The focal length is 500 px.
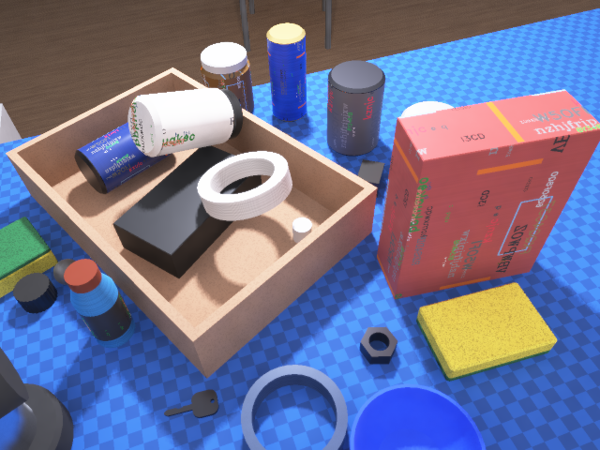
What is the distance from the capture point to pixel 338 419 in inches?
17.31

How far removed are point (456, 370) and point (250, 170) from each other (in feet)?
1.035

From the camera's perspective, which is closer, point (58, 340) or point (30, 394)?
point (30, 394)

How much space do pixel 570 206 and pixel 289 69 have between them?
40.5cm

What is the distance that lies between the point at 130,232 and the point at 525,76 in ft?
2.188

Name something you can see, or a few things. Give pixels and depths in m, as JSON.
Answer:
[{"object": "can", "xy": [354, 107], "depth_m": 0.640}, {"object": "box", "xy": [480, 188], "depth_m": 0.439}, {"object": "sponge", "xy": [484, 331], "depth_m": 0.492}]

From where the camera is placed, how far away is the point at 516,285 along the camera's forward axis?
52.7 cm

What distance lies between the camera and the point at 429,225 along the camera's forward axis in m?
0.462

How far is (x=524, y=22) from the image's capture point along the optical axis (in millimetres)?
2461

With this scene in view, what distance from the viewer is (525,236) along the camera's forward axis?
20.15 inches

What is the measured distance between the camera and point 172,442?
1.483 ft

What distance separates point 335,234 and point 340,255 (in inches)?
1.91

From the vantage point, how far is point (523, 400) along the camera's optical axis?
1.549 feet

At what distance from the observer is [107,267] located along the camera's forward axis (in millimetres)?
548

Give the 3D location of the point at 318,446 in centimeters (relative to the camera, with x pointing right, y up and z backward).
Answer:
(1.6, -19.8, -44.8)

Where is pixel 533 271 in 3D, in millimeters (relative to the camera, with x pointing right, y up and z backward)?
(262, -52, -569)

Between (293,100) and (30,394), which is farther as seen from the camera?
(293,100)

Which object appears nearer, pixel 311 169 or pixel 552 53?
pixel 311 169
